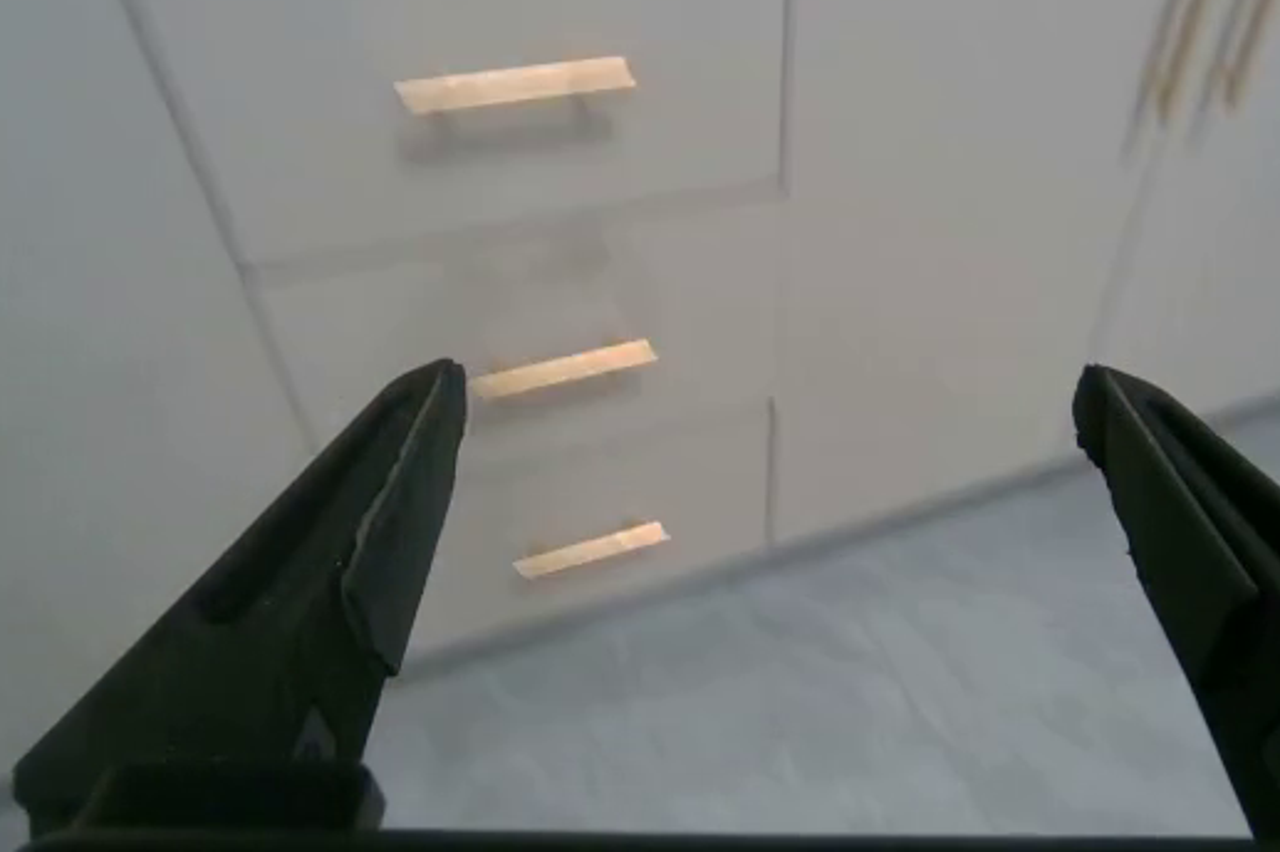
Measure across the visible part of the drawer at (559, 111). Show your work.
Real size ≈ 38.7 cm
Endpoints: (184, 111), (778, 111)
Size in pixels = 778 - 184 = 594 px
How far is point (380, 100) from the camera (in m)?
0.504
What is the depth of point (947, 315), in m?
0.812
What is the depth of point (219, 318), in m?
0.546
